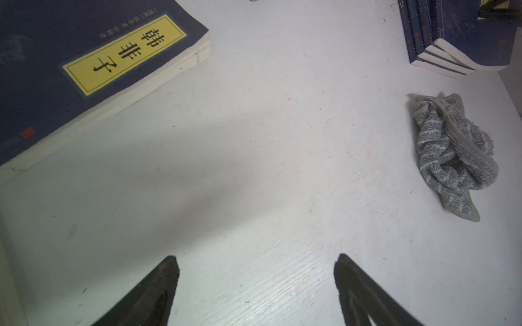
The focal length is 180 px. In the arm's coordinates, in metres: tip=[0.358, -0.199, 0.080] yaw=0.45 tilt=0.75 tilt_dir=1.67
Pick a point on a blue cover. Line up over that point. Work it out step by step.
Blue cover: at (49, 31)
Spot straight below the gripper: (233, 240)
Error right in the picture ≈ -0.150 m
Error up in the picture ≈ 0.152 m
Picture right, in the arm's axes = (cos(yaw), sin(yaw)) = (cos(0.45), sin(0.45)) = (0.900, 0.435)
Picture up, in the arm's axes = (-sin(yaw), cos(yaw)) = (-0.435, 0.900)
Move = error right × picture right + error up × picture up = -0.150 × (0.900, 0.435) + 0.152 × (-0.435, 0.900) = (-0.201, 0.072) m
Target = tip + move = (0.358, -0.199) + (-0.201, 0.072) = (0.157, -0.127) m
Distance to move = √((-0.201)² + 0.072²) = 0.214 m
Lined up already (within 0.02 m)? 0.214 ≥ 0.02, so no
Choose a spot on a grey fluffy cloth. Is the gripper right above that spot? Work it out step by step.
Grey fluffy cloth: at (457, 165)
Spot straight below the gripper: (233, 240)
Error right in the picture ≈ 0.293 m
Error up in the picture ≈ 0.076 m
Picture right, in the arm's axes = (cos(yaw), sin(yaw)) = (cos(0.45), sin(0.45)) = (0.900, 0.435)
Picture up, in the arm's axes = (-sin(yaw), cos(yaw)) = (-0.435, 0.900)
Move = error right × picture right + error up × picture up = 0.293 × (0.900, 0.435) + 0.076 × (-0.435, 0.900) = (0.231, 0.196) m
Target = tip + move = (0.358, -0.199) + (0.231, 0.196) = (0.589, -0.003) m
Distance to move = √(0.231² + 0.196²) = 0.303 m
Lined up (within 0.02 m)? 0.303 ≥ 0.02, so no
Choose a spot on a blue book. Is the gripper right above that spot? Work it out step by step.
Blue book: at (84, 53)
Spot straight below the gripper: (233, 240)
Error right in the picture ≈ -0.124 m
Error up in the picture ≈ 0.137 m
Picture right, in the arm's axes = (cos(yaw), sin(yaw)) = (cos(0.45), sin(0.45)) = (0.900, 0.435)
Picture up, in the arm's axes = (-sin(yaw), cos(yaw)) = (-0.435, 0.900)
Move = error right × picture right + error up × picture up = -0.124 × (0.900, 0.435) + 0.137 × (-0.435, 0.900) = (-0.171, 0.069) m
Target = tip + move = (0.358, -0.199) + (-0.171, 0.069) = (0.187, -0.130) m
Distance to move = √((-0.171)² + 0.069²) = 0.184 m
Lined up (within 0.02 m)? 0.184 ≥ 0.02, so no
